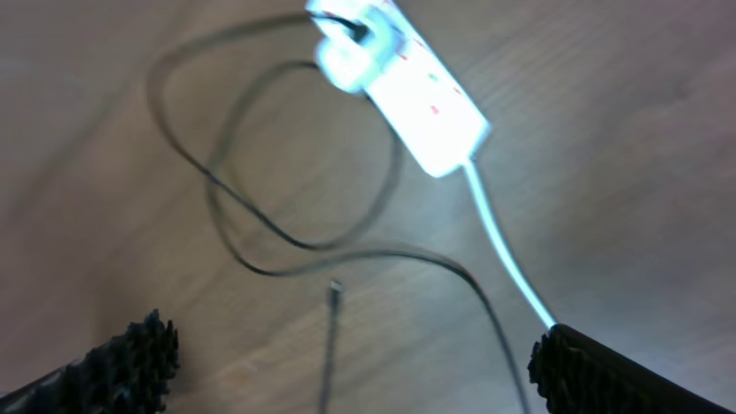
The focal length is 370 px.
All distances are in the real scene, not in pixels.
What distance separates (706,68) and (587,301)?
0.643 feet

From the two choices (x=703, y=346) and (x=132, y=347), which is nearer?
(x=132, y=347)

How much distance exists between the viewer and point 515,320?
12.93 inches

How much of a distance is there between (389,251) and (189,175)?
0.867 feet

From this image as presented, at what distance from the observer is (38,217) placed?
1.838ft

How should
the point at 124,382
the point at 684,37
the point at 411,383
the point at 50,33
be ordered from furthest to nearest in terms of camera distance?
1. the point at 50,33
2. the point at 411,383
3. the point at 684,37
4. the point at 124,382

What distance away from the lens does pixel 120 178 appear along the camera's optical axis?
49.4 cm

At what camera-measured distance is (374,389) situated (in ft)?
1.248

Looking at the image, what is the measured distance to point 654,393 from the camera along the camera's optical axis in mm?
62

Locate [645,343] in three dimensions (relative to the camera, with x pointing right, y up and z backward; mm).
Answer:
(224, -110, -295)

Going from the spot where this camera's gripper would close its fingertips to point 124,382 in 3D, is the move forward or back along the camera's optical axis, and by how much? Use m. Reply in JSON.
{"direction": "back", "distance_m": 0.021}

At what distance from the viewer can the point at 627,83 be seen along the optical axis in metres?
0.290

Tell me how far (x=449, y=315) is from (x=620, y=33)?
274 millimetres

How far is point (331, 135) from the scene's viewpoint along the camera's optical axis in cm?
38.2

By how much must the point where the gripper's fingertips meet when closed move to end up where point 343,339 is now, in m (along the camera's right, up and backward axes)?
(-0.022, -0.105, -0.295)

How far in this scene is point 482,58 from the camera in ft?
1.072

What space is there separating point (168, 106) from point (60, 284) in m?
0.334

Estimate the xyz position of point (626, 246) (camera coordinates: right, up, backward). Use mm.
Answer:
(209, -33, -296)

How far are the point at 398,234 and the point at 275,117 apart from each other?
0.183 m

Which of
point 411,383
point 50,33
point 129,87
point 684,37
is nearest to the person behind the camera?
point 684,37

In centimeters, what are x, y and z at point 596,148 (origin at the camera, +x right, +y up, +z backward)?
(18.7, 4.6, -30.0)

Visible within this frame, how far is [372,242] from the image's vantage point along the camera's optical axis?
37.3cm

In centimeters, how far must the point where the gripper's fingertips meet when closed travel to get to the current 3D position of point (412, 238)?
26.7

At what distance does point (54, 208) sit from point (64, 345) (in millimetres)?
206

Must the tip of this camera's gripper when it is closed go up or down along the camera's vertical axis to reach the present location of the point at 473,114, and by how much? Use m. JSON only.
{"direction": "up", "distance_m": 0.111}

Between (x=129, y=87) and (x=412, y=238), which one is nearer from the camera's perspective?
(x=412, y=238)
